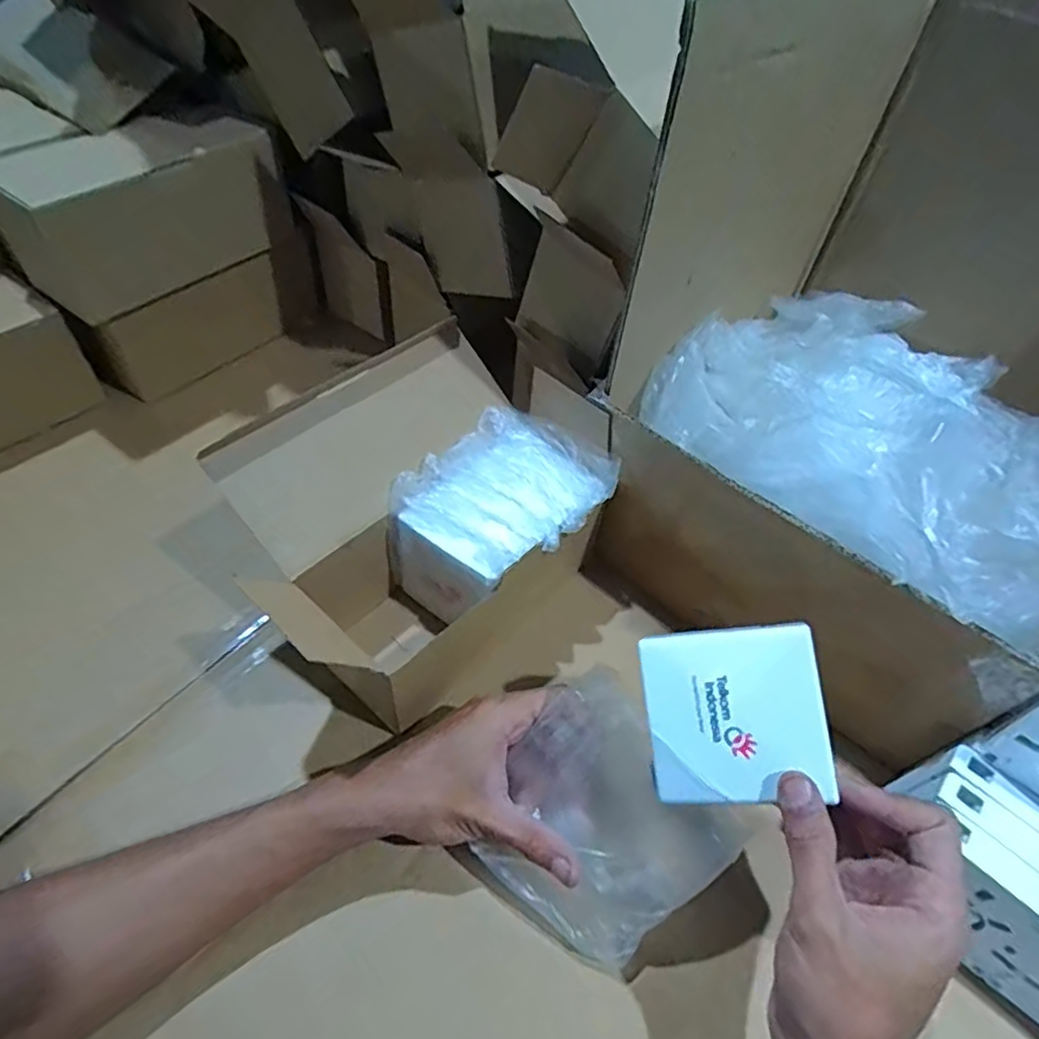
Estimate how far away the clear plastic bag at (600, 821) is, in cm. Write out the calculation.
Edge pixels: (549, 688), (725, 870)
True size: about 14.0 cm
Apparent size = sqrt((725 - 549)^2 + (870 - 688)^2) = 253 px
Focal length: about 620 px
Distance = focal length * true size / apparent size = 620 * 14.0 / 253 = 34.3 cm
